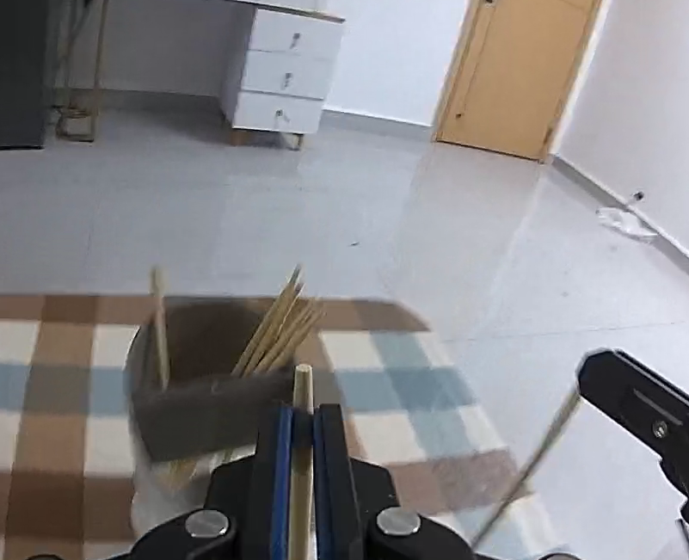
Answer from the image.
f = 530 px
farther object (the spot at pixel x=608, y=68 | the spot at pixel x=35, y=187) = the spot at pixel x=608, y=68
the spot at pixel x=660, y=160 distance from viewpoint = 2.45 m
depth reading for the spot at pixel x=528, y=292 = 1.60 m
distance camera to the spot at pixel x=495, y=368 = 1.22 m
